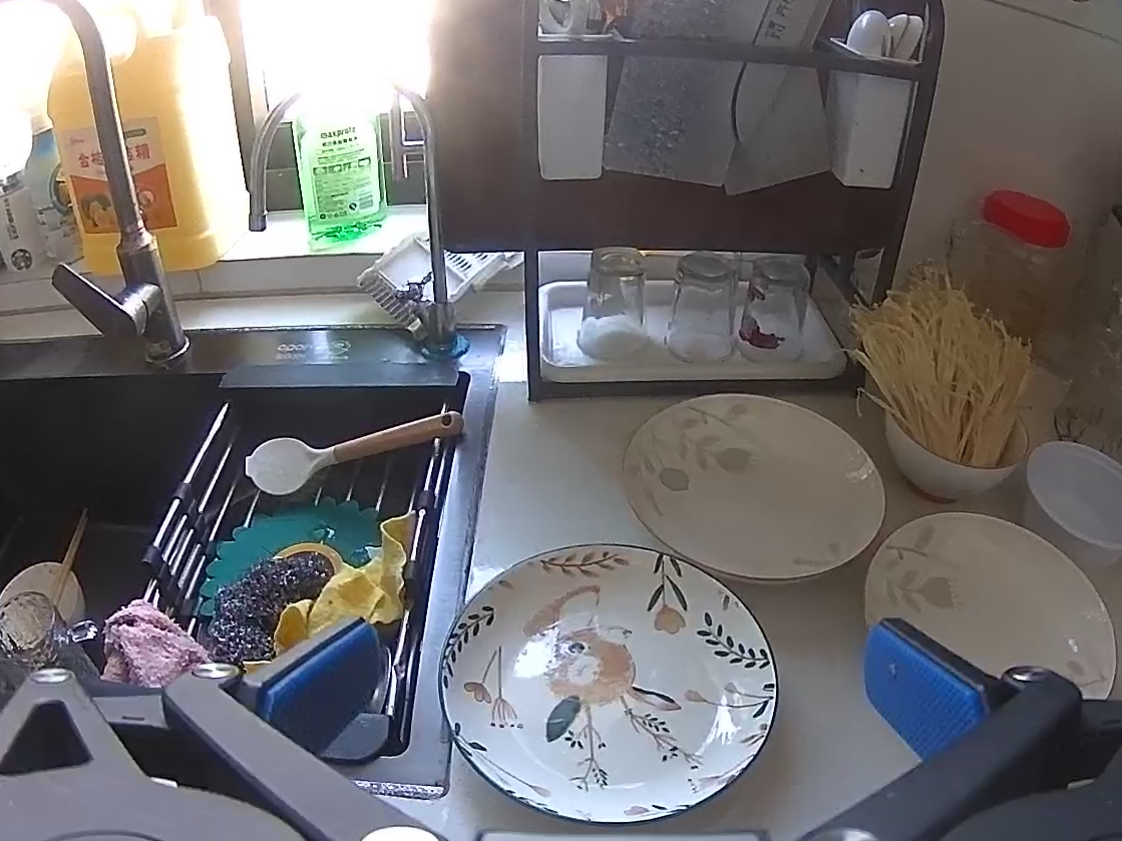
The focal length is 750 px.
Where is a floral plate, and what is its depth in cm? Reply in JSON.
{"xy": [610, 682], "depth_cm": 41.0}
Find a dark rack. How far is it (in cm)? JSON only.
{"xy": [724, 223], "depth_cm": 56.8}
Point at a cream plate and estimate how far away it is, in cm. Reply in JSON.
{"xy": [751, 484], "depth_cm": 54.6}
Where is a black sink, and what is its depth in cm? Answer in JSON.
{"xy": [22, 463], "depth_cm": 67.1}
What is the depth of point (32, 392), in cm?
62.0
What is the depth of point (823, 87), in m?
0.484
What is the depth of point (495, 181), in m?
0.572
